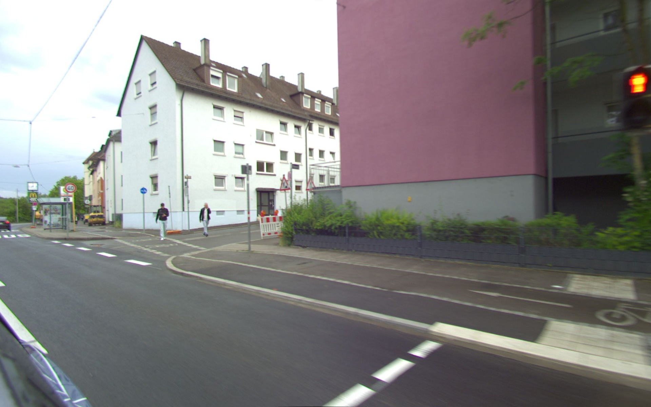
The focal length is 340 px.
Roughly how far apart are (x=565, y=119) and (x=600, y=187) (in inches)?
88.0

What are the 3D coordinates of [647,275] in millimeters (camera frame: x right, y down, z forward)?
(6219, 1350, 6428)

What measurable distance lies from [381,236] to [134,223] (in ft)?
82.0

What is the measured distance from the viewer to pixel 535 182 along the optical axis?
27.7ft

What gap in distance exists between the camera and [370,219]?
1059 cm

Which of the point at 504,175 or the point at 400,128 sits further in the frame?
the point at 400,128

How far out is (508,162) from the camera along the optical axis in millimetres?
8759

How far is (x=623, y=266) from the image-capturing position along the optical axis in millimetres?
6674

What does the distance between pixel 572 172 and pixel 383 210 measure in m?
5.30

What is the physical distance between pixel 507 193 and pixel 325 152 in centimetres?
2938

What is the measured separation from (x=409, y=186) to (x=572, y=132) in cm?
458

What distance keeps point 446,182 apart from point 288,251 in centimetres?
519

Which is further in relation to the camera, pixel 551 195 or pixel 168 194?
pixel 168 194

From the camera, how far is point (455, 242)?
8755 mm

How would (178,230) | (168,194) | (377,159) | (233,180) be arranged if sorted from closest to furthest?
(377,159) → (178,230) → (168,194) → (233,180)

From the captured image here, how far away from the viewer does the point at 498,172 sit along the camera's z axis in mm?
8913

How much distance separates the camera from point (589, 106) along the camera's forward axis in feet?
33.3

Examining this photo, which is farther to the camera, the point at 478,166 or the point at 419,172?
the point at 419,172

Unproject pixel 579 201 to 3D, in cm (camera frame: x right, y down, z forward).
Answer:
(792, -3, 1034)

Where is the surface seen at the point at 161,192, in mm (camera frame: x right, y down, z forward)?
(-11720, -679, 25002)

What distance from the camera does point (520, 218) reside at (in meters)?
8.61

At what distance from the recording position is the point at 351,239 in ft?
35.9

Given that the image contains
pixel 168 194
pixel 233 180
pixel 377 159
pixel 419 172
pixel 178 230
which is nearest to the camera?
pixel 419 172
